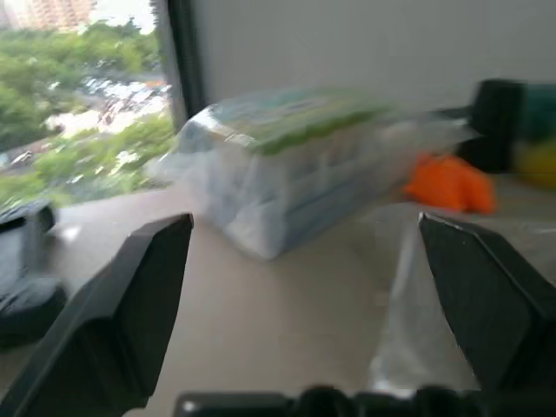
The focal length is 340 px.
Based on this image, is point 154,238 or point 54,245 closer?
point 154,238

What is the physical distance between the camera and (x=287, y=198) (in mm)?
286

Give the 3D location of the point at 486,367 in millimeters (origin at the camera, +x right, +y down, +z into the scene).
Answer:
(45, 34, 71)

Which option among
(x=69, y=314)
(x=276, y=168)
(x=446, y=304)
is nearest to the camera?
(x=69, y=314)

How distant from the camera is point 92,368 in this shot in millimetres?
61

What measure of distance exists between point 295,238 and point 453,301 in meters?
0.225

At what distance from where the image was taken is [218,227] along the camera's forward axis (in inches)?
13.07

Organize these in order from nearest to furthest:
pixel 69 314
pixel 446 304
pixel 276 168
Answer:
pixel 69 314, pixel 446 304, pixel 276 168

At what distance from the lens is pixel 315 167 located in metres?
0.295

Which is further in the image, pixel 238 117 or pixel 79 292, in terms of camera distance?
pixel 238 117

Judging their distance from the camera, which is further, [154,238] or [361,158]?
[361,158]

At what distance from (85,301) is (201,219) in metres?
0.294

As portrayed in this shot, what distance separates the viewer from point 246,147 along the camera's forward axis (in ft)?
0.918

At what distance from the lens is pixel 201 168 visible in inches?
12.77

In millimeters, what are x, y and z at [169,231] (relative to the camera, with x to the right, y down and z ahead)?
(-27, 5, 85)

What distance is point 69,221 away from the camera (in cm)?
36.4

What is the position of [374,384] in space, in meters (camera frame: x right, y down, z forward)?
(0.058, 0.103, 0.197)

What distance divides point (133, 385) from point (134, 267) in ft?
0.082

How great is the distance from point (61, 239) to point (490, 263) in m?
0.373

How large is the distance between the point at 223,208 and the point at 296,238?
72 millimetres

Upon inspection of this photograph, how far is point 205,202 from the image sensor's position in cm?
33.3

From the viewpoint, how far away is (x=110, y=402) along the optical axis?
0.214 ft

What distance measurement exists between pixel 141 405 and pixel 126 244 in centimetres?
3.5
